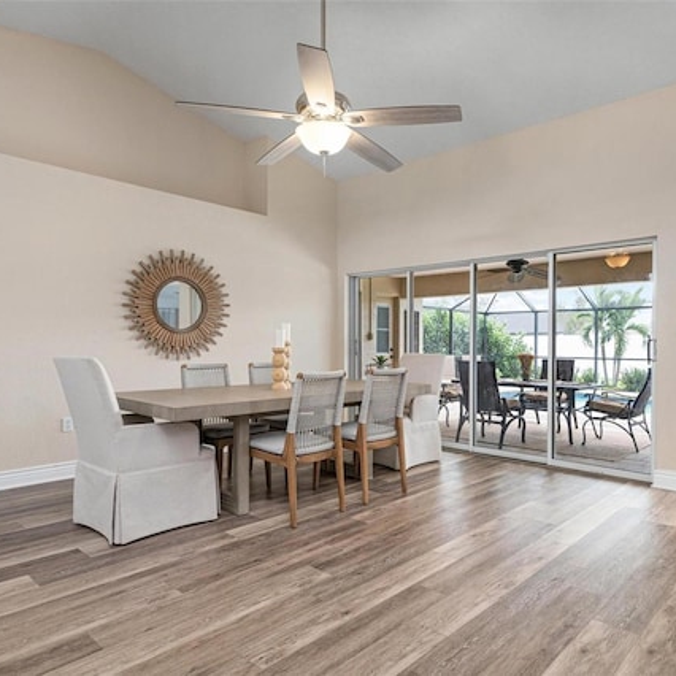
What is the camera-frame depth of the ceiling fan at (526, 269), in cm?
507.6
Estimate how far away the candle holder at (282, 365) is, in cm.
397.3
